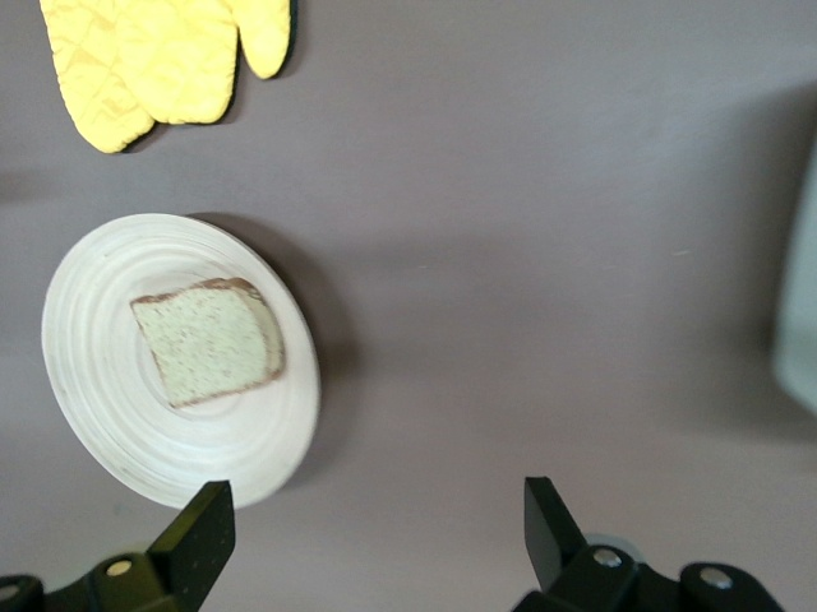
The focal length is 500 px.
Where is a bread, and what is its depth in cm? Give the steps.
Pixel: (211, 332)
Opposite edges: (197, 284), (224, 394)
Apparent size = sqrt((224 - 197)^2 + (394 - 284)^2) = 113 px
Actual size ≈ 10.8 cm
Depth = focal length * actual size / apparent size = 500 * 10.8 / 113 = 47.8 cm
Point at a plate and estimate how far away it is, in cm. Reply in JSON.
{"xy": [248, 439], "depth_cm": 48.8}
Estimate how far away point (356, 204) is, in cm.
43.1
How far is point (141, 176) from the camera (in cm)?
47.1
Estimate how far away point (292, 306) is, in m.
0.428
